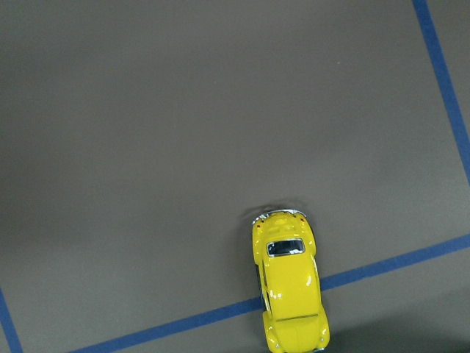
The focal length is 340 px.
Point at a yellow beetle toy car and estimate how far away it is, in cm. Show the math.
Pixel: (284, 248)
Endpoints: (259, 286), (318, 277)
Apparent size = sqrt((318 - 259)**2 + (286 - 277)**2) = 60 px
Real size ~ 4.3 cm
Distance = focal length * real size / apparent size = 340 * 4.3 / 60 = 24.4 cm
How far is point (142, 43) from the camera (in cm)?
26.7
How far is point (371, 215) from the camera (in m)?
0.265
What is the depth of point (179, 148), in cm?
27.0
